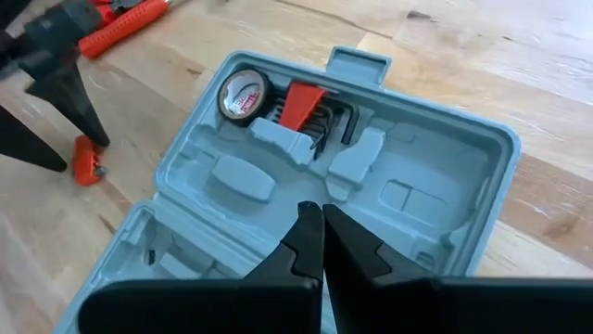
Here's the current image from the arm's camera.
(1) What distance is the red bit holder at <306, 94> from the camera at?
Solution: 8 inches
